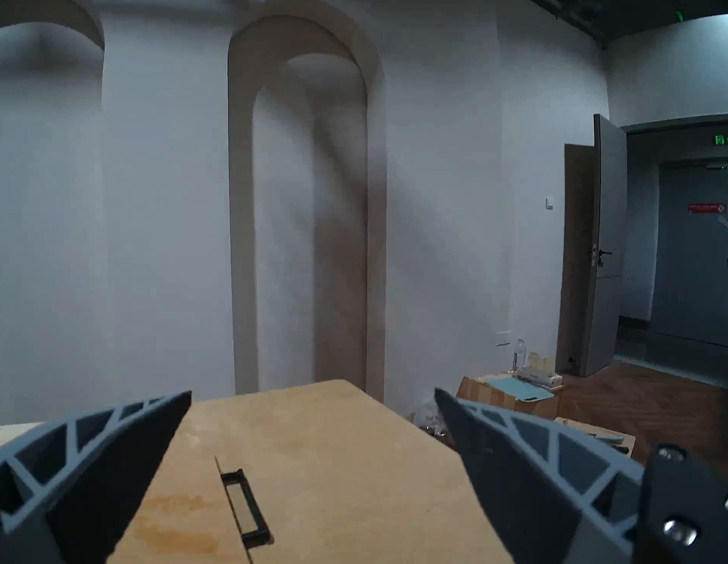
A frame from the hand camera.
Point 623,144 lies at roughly 3.25 m from the camera.
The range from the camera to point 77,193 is 1.35 m.
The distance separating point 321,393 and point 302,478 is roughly 0.26 m.
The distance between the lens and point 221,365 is 1.55 m.
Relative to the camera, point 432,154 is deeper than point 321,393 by 1.35 m.
